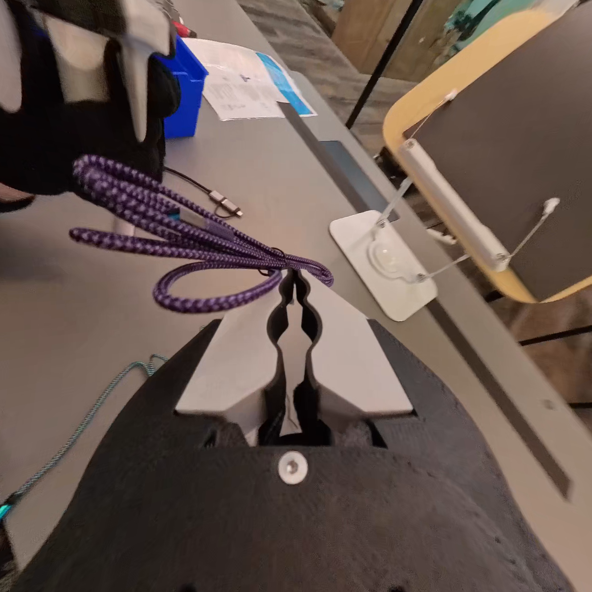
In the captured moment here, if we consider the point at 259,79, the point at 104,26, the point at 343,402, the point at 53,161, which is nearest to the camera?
the point at 343,402

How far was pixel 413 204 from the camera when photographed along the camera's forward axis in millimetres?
2020

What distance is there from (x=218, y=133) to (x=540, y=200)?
0.51 meters

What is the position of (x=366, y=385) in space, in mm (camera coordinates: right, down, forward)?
(20, 25, 70)

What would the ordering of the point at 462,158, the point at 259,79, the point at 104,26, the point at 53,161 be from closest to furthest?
1. the point at 104,26
2. the point at 53,161
3. the point at 462,158
4. the point at 259,79

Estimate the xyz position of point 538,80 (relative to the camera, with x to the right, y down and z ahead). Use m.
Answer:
(0.306, -0.273, 0.314)

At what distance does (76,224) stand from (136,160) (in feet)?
0.63

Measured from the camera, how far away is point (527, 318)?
6.434 ft

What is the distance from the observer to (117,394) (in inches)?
9.74

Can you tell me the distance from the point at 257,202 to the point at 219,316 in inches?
8.66

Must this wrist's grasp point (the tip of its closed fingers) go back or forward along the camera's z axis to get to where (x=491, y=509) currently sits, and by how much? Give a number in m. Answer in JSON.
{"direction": "back", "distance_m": 0.105}

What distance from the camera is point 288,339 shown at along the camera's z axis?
345 mm

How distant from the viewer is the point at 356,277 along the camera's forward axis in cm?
44.6

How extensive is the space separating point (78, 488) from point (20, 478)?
25.9 cm

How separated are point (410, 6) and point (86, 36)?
1.88 meters

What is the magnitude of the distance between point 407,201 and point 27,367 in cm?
226.6

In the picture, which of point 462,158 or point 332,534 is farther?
point 462,158

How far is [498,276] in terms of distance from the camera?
1.041 ft

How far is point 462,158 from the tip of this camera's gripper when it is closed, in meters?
0.33

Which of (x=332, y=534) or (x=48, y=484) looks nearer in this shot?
(x=332, y=534)

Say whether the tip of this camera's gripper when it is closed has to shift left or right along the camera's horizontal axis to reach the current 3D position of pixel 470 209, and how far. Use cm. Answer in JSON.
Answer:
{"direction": "right", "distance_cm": 22.7}

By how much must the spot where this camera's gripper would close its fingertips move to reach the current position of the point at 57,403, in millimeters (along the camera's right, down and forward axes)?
(-219, 113, 75)

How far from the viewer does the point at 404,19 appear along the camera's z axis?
1.31 metres

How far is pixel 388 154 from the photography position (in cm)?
198.9

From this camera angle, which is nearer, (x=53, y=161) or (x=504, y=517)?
(x=504, y=517)

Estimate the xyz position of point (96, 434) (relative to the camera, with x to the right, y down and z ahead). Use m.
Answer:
(-0.184, 0.128, 0.229)

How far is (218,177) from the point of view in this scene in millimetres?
422
